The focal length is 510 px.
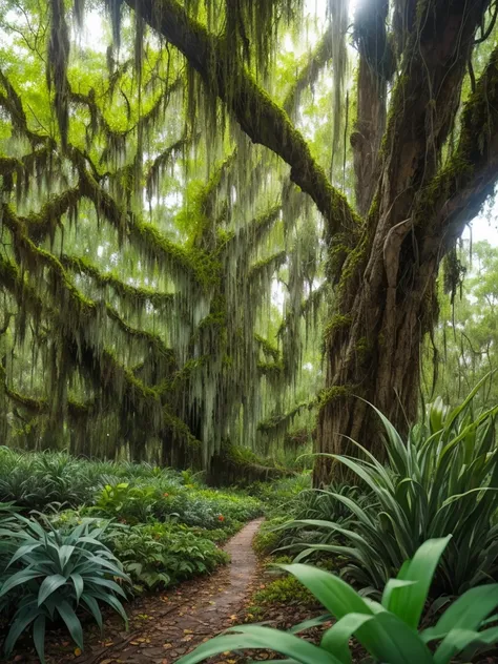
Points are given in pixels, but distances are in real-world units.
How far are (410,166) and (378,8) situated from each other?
1.37 m

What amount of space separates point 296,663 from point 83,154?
8.88 meters

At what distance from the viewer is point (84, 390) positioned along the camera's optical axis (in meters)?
10.9

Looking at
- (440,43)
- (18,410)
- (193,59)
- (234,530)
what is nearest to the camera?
(440,43)

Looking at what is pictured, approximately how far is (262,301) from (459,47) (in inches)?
321

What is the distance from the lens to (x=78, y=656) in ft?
7.53

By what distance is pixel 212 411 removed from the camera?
11336 millimetres

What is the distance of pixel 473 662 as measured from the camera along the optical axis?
1.73m

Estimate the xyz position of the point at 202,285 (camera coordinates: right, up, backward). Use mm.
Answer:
(-998, 998, -10789)

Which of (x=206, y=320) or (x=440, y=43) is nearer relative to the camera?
(x=440, y=43)

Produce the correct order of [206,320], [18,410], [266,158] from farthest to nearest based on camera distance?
1. [18,410]
2. [206,320]
3. [266,158]

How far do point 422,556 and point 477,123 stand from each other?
3.54m

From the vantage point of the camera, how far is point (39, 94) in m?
9.27

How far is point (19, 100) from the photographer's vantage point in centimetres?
796

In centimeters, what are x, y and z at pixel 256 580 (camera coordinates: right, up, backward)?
(6, -176, -357)

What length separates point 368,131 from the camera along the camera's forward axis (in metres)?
6.66

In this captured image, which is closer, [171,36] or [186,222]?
[171,36]

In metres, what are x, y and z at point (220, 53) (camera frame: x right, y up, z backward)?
(-0.26, 2.50, -4.54)

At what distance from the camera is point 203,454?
36.7 ft

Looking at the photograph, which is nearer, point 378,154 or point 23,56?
point 378,154

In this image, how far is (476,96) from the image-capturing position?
3.85 metres

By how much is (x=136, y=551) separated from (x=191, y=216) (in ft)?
30.9

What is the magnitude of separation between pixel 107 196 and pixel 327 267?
200 inches
